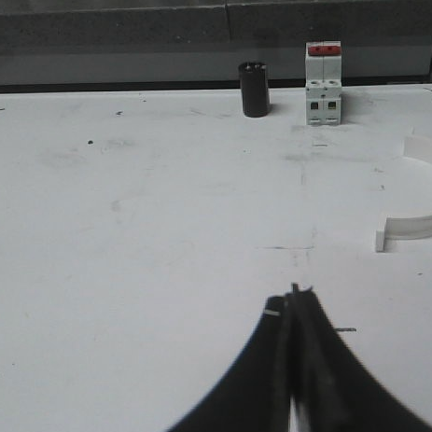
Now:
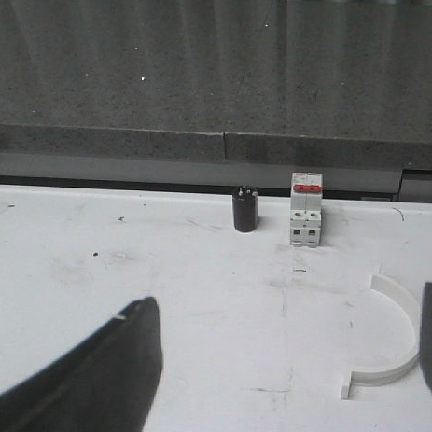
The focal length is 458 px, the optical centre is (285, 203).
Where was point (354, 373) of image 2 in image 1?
[389, 220]
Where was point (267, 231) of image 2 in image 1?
[281, 115]
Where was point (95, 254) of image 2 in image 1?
[90, 142]
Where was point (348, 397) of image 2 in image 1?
[383, 249]
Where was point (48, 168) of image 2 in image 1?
[40, 70]
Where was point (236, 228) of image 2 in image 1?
[246, 113]
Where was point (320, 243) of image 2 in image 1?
[342, 121]
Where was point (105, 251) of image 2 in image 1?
[101, 139]
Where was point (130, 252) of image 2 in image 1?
[128, 139]
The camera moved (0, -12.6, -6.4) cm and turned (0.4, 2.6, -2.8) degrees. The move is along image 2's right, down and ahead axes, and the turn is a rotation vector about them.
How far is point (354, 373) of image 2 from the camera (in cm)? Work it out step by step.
Match in image 1: (389, 220)
Lens distortion: small
With the camera's turn undone = (389, 220) rotated by (-0.4, -2.6, 2.8) degrees = (366, 228)
Parallax in y = 228 - 373 = -145 px
Pixels from centre = 228 - 203 = 25 px
Depth = (focal length * move down - pixels from centre * move ahead) / parallax = (458 * (-12.6) - 25 * (-6.4)) / (-145) = (-5770.8 - (-160)) / (-145) = -5610.8 / (-145) = 38.7 cm
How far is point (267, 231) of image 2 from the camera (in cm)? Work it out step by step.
Match in image 1: (281, 115)
Lens distortion: small
With the camera's turn undone = (281, 115) rotated by (-0.4, -2.6, 2.8) degrees = (264, 118)
Parallax in y = 118 - 231 = -113 px
Pixels from centre = 118 - 203 = -85 px
Depth = (focal length * move down - pixels from centre * move ahead) / parallax = (458 * (-12.6) - (-85) * (-6.4)) / (-113) = (-5770.8 - 544) / (-113) = -6314.8 / (-113) = 55.9 cm
